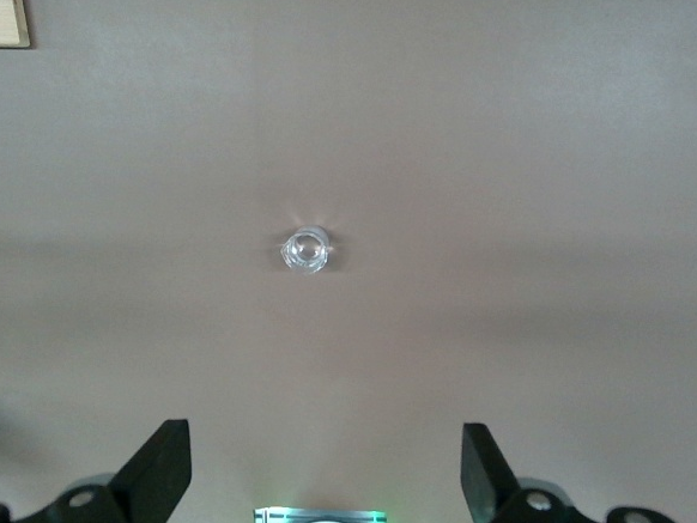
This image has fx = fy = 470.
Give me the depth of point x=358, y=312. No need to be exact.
About 60 cm
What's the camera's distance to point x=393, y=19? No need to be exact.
About 51 cm
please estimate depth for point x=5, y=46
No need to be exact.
About 52 cm
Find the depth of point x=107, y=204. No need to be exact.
About 57 cm
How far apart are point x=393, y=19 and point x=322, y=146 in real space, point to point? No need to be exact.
About 16 cm
